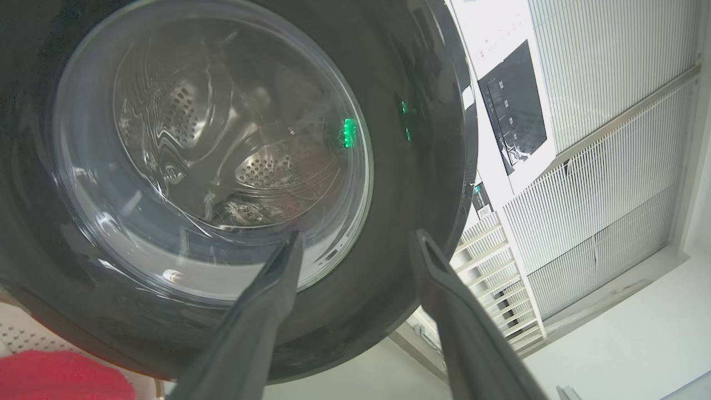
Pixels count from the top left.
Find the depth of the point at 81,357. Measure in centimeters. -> Maybe 34.8 centimeters.
